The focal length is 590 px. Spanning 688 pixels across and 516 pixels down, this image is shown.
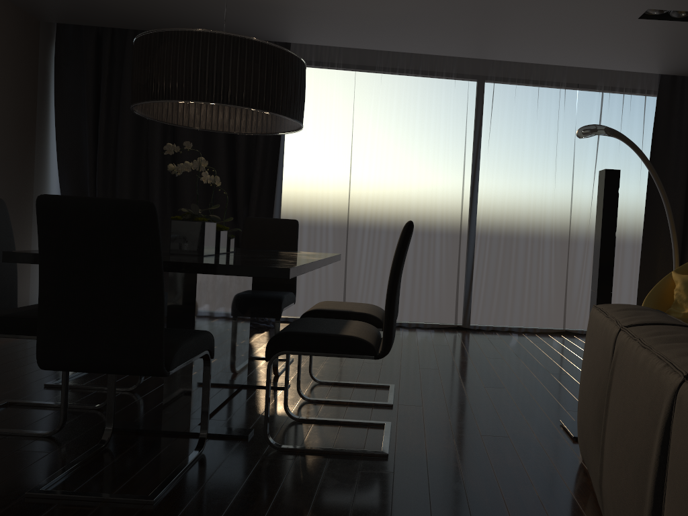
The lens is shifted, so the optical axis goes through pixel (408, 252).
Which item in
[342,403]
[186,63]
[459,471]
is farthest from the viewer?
[342,403]

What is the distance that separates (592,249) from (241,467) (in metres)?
4.50

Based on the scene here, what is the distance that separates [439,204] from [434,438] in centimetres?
333

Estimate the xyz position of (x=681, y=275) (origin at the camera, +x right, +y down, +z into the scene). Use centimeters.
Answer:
(201, 17, 436)

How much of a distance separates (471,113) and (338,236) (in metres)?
1.75

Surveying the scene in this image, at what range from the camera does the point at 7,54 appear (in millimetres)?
4513

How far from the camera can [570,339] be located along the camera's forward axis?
563 centimetres

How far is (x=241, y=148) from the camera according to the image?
5.34 metres

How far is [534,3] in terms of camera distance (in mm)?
3949

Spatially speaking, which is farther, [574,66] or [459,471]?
[574,66]

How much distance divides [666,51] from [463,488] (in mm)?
4061

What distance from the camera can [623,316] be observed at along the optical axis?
2062mm

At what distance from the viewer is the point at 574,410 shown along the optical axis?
324 cm

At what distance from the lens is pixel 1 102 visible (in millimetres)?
4463

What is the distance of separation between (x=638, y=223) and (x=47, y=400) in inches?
205

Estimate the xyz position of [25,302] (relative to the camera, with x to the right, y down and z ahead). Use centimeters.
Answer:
(-321, 42, 495)

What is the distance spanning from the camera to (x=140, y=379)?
10.1ft

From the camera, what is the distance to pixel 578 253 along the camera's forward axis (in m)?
5.89

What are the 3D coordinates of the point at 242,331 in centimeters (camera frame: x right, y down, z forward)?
(-91, 44, 325)

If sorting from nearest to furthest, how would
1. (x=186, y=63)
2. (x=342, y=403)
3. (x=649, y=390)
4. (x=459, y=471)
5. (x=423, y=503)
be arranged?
(x=649, y=390) < (x=423, y=503) < (x=459, y=471) < (x=186, y=63) < (x=342, y=403)

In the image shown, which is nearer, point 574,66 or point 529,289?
point 574,66

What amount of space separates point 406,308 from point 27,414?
3.52 metres
